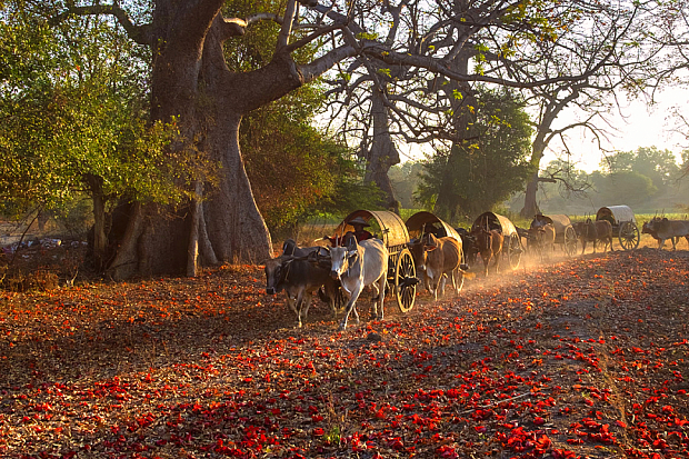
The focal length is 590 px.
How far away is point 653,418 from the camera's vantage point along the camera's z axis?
5.71 metres

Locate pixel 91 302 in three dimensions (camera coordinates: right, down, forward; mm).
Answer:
(-5175, 1486, 12687)

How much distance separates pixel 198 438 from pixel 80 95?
957 centimetres

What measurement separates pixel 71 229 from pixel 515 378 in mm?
25765

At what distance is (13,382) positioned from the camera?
757 cm

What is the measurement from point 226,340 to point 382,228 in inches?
137

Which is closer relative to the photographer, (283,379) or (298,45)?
(283,379)

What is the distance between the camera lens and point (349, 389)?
7.20 meters

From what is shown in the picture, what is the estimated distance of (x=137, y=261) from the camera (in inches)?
653

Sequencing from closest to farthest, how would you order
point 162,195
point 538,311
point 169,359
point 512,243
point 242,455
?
point 242,455
point 169,359
point 538,311
point 162,195
point 512,243

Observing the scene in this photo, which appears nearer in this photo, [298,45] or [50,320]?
[50,320]

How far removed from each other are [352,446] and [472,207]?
1271 inches

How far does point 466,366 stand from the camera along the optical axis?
7.76 meters

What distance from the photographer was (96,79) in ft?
44.1

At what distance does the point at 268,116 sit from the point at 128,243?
772cm

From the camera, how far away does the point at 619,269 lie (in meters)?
18.0

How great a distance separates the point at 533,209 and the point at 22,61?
37.4 m

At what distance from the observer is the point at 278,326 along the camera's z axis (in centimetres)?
1063

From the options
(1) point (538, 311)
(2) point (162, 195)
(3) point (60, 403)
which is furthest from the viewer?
(2) point (162, 195)

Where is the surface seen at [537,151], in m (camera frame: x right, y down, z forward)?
(13.43, -5.42, 40.11)

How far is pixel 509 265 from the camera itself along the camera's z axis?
1905 centimetres

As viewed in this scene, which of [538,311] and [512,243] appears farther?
[512,243]

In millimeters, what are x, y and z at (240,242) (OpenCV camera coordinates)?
(-3118, 377, 18298)
